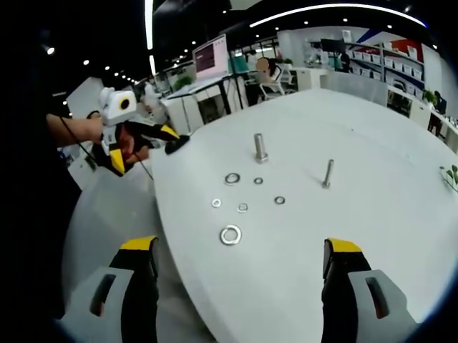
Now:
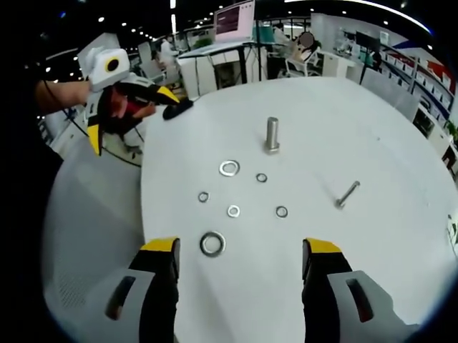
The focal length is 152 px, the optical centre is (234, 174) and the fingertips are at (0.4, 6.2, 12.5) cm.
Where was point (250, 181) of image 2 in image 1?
[250, 184]
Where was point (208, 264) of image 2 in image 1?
[230, 252]
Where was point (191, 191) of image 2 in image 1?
[204, 202]
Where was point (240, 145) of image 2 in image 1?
[235, 161]
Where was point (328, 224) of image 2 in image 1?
[320, 201]
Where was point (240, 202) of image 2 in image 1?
[246, 200]
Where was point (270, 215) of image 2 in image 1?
[272, 204]
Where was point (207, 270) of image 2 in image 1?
[230, 256]
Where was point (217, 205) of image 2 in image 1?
[228, 207]
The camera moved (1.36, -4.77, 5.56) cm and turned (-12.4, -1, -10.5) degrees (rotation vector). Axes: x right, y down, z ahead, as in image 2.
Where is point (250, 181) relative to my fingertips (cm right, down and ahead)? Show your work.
In image 1: (250, 184)
Lens distortion: small
Corrected for the turn = (250, 184) rotated by (12.4, 1, 10.5) degrees = (254, 154)
Disparity in y = 154 - 181 = -27 px
Pixels from centre = 154 - 174 = -20 px
Depth = (focal length * move down - pixels from centre * move ahead) / disparity = (152 * (-4.77) - (-20) * 5.56) / (-27) = (-725.04 - (-111.2)) / (-27) = -613.84 / (-27) = 22.7 cm
Right of the camera ≈ 2.5 cm
Down from the camera ≈ 0.9 cm
From the fingertips = (right, down, depth) - fingertips = (2.5, 0.9, 22.7) - (0.4, 6.2, 12.5) = (2.1, -5.3, 10.2) cm
Between the fingers? no
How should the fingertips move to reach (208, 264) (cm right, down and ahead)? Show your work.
In image 1: (230, 252)
Lens distortion: too large to triangulate
Depth by eye ≈ 16.3 cm
Right of the camera ≈ -3.2 cm
Down from the camera ≈ 11.2 cm
From the fingertips = (right, down, depth) - fingertips = (-3.2, 11.2, 16.3) - (0.4, 6.2, 12.5) = (-3.6, 5.0, 3.8) cm
Between the fingers? no
